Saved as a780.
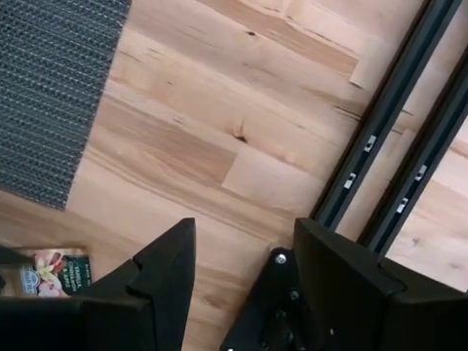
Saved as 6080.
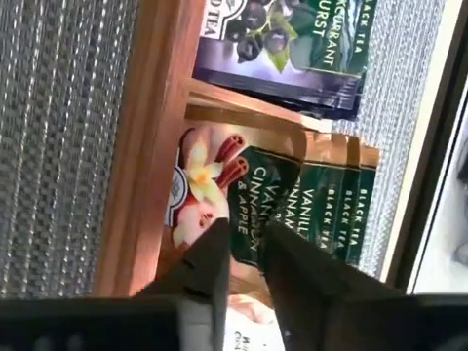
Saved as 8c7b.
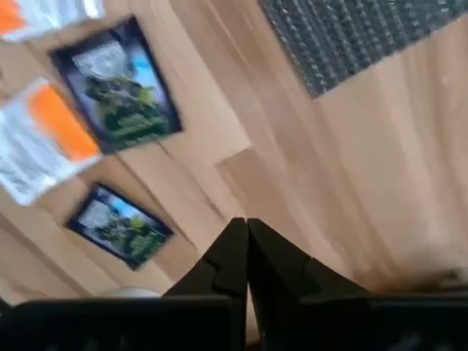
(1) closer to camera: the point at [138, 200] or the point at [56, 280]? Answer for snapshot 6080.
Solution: point at [138, 200]
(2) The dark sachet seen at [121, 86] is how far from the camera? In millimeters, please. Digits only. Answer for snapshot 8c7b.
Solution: 198
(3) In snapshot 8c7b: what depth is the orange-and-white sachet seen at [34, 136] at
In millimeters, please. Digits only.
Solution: 216
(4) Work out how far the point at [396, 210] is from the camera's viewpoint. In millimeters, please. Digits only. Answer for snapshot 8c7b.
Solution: 244
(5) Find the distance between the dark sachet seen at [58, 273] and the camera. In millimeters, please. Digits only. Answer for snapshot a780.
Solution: 293
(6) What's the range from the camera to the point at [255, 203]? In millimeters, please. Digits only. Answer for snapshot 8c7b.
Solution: 245
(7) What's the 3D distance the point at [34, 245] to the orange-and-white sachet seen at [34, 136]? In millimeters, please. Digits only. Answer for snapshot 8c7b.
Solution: 115
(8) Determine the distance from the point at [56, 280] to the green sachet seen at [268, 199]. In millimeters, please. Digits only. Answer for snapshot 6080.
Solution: 97
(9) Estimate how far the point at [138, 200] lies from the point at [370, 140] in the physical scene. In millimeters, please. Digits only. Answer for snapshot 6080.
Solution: 192
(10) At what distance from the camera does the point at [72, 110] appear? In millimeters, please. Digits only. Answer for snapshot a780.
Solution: 266
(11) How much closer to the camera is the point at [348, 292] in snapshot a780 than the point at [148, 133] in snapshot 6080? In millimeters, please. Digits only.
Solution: 32
